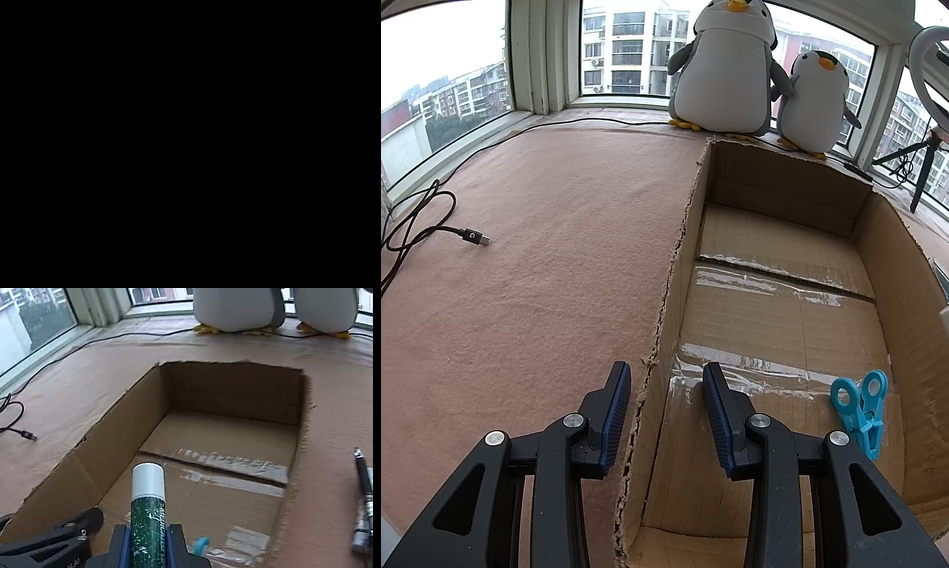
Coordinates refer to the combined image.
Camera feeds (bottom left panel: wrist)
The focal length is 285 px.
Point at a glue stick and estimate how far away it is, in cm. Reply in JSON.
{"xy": [147, 540], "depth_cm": 11.4}
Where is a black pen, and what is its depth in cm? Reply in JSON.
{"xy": [370, 522], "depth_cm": 15.6}
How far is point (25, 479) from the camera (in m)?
0.324
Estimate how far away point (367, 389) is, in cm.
27.7
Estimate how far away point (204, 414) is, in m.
0.311
